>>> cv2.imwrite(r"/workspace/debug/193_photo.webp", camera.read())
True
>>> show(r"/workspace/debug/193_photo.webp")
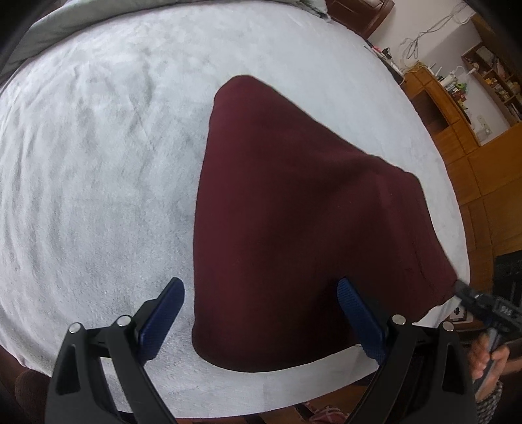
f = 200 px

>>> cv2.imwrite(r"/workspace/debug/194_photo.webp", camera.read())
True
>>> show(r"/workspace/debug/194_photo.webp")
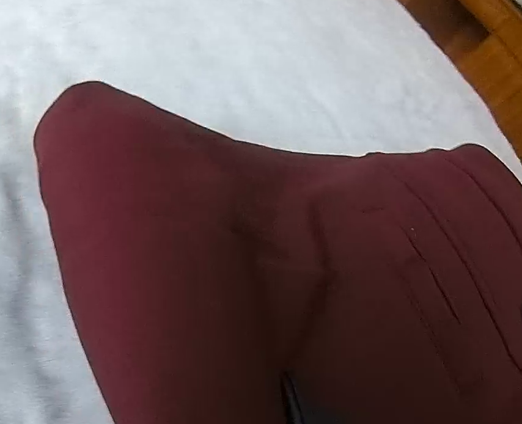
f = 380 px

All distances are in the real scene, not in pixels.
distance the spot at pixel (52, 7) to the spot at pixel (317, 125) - 11.3in
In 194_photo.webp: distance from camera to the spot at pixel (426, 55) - 27.7in
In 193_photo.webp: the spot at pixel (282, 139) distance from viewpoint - 5.5in
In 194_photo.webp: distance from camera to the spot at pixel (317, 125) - 13.4in
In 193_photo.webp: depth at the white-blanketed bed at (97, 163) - 5.4in
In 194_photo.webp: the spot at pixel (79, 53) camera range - 10.7in
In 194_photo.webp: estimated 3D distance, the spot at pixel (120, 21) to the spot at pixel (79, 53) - 3.0in
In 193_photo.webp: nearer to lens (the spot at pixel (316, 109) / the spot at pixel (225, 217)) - The spot at pixel (225, 217)
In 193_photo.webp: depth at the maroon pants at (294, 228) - 4.8in
